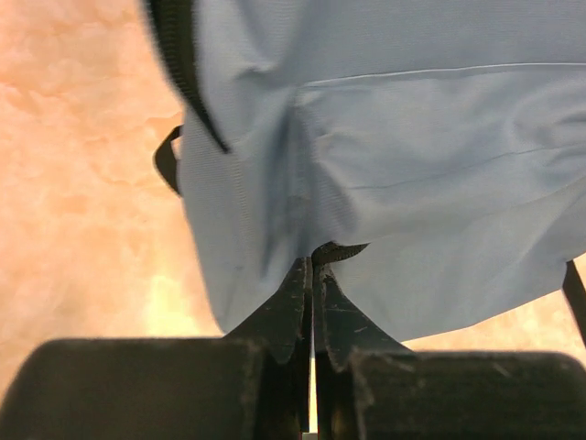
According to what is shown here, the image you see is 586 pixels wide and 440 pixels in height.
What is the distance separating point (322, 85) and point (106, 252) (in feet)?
0.804

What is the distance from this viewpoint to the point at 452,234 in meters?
0.203

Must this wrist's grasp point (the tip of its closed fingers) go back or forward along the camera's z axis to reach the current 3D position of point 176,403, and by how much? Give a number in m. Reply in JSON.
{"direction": "back", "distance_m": 0.109}

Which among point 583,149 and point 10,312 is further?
point 10,312

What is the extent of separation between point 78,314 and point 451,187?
0.278m

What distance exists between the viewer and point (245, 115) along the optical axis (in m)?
0.126

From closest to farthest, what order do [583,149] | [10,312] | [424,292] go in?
[583,149] < [424,292] < [10,312]

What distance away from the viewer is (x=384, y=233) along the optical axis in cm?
17.6

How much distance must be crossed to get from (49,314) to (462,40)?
0.318 meters

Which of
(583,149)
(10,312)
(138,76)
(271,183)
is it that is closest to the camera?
(271,183)

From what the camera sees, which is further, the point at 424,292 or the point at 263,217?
the point at 424,292

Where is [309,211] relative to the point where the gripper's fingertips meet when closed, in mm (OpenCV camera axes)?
(0, -23, 16)

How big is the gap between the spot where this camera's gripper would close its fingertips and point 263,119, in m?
0.058

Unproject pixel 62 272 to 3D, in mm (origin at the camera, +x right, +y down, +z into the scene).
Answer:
(-174, 40, 305)

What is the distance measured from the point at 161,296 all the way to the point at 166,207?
7.2 cm

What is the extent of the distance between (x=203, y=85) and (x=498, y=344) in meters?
0.366

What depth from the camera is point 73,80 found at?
334 millimetres

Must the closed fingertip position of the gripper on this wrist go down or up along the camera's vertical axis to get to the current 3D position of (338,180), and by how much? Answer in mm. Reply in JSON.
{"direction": "up", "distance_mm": 35}

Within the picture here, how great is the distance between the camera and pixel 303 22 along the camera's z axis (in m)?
0.121

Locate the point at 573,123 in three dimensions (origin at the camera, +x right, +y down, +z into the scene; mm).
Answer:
(132, -45, 178)

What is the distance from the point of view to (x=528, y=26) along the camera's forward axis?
5.88 inches

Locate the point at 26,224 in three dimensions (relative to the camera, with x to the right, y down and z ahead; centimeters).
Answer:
(-20.2, 0.3, 30.7)

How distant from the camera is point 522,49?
15.7 centimetres

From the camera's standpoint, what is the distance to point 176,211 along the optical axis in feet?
1.083

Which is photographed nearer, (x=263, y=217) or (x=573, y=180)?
(x=263, y=217)

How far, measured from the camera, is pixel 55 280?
0.303m

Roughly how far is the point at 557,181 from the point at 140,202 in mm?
289
